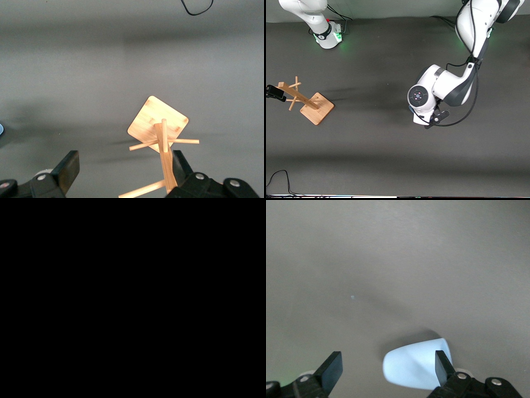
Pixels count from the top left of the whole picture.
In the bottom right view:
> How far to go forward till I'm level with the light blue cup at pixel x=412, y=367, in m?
0.122 m
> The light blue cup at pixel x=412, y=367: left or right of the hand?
Right
